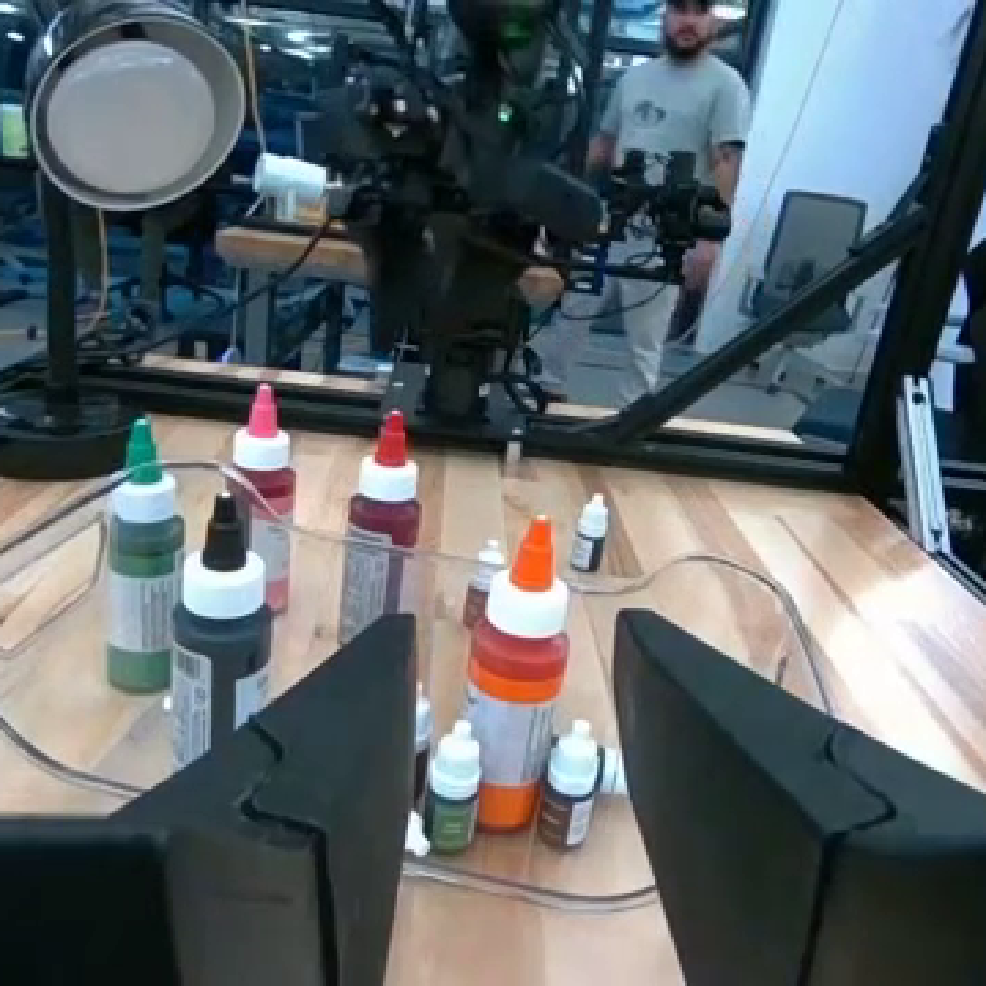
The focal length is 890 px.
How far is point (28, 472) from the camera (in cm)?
60.2
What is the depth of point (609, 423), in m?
0.790
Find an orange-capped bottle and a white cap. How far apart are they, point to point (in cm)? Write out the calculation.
Orange-capped bottle: pixel (519, 661), depth ≈ 31.1 cm
White cap: pixel (456, 770), depth ≈ 31.6 cm
Difference in the image plane ≈ 4.6 cm
Depth difference = 31.6 - 31.1 = 0.5 cm
Straight-line distance = √(difference in the image plane² + depth difference²) = √(4.6² + 0.5²) = 4.6 cm
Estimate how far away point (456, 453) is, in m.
0.758
